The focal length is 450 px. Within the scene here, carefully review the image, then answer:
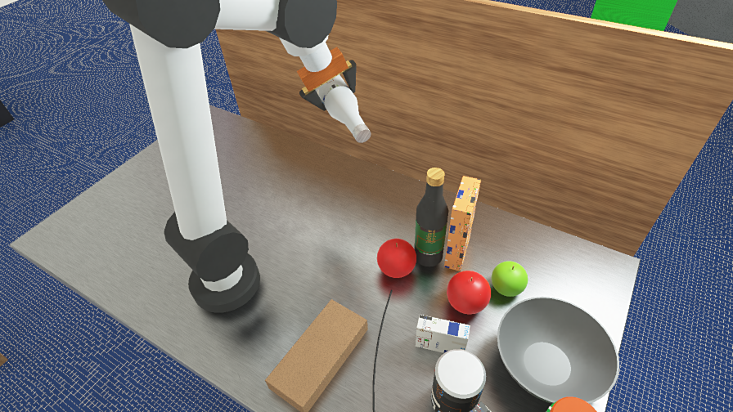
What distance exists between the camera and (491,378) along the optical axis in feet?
2.508

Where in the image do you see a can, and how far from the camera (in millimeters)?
(457, 382), 652 millimeters

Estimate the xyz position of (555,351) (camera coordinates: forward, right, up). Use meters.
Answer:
(0.787, 0.329, -0.254)

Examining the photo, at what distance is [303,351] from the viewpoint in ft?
2.538

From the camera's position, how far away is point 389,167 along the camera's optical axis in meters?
1.315

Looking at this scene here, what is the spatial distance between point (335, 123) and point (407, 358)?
744 millimetres

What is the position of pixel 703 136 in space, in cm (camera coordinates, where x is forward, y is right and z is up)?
(81.9, 61.0, 12.5)

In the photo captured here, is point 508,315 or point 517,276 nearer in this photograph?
point 508,315

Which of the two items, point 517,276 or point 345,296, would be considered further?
point 345,296

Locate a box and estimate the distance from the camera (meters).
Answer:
(461, 222), 0.815 meters

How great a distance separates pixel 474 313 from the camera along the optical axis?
32.36 inches

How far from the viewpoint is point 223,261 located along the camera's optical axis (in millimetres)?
794

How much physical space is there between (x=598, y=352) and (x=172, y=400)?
127.2cm

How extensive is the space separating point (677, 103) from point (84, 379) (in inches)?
71.11

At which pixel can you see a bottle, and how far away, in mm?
[431, 221], 827 mm

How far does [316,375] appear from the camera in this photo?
29.29 inches

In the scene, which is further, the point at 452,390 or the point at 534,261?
the point at 534,261

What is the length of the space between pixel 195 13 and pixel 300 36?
17.6cm

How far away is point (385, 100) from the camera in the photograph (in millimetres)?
1158

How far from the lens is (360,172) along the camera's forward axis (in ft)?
3.727
